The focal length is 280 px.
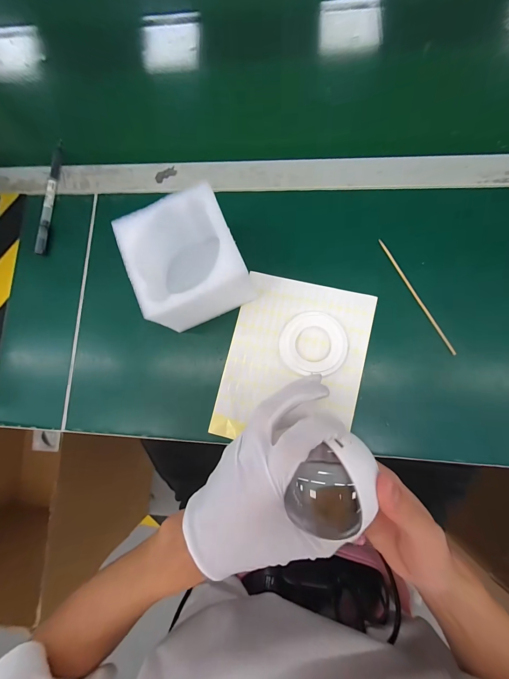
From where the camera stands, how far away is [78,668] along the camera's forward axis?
25.8 centimetres

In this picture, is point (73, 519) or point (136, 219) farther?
point (73, 519)

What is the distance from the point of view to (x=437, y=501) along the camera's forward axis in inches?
20.18

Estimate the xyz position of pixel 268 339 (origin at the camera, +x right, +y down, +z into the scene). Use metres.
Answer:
(0.016, 0.000, 0.317)

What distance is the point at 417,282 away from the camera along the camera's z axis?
0.41 meters

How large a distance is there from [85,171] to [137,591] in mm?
480

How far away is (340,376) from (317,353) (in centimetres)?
3.4

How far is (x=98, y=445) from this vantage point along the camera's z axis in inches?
25.62

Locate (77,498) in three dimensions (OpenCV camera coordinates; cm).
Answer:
(-39.2, 35.4, 61.4)

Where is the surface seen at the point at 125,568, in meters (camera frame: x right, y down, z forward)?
(-0.117, 0.208, 0.251)

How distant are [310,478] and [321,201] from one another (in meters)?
0.32

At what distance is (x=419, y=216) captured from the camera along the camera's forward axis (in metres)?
0.37

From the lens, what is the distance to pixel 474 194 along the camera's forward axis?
33.1 cm

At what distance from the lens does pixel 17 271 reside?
1.194 ft

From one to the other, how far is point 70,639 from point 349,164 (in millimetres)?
570

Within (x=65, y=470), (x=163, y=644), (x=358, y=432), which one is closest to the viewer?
(x=163, y=644)

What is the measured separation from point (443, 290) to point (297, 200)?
0.24 m

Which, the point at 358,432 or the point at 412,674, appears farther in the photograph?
the point at 358,432

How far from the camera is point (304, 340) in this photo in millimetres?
309

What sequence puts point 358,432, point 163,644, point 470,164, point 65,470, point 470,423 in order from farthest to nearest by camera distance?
1. point 65,470
2. point 358,432
3. point 470,423
4. point 470,164
5. point 163,644

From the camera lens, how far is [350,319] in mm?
309

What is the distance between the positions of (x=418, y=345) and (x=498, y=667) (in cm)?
33.5

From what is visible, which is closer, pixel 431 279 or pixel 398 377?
pixel 431 279
